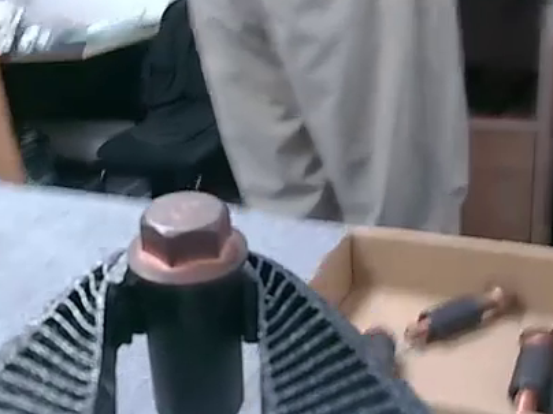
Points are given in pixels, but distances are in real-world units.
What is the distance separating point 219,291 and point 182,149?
63.93 inches

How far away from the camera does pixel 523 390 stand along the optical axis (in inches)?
12.71

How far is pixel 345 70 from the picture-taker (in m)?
0.69

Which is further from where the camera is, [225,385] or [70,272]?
[70,272]

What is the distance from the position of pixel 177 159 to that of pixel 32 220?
3.579ft

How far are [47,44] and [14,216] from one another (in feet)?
4.46

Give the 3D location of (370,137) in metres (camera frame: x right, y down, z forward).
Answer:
(0.111, -0.083, 0.739)

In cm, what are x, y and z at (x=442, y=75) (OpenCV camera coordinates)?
(19.2, -15.2, 72.6)

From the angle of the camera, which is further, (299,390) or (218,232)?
(218,232)

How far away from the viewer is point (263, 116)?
78.7cm

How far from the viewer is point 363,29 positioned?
0.68m

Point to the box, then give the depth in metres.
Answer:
(459, 368), 0.363 metres

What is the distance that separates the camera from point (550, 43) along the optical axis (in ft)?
3.53

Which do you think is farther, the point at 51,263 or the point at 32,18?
the point at 32,18

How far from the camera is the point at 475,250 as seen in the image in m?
0.41

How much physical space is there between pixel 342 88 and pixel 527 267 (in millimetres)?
363

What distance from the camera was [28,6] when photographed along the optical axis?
84.93 inches

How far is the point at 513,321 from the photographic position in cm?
39.6
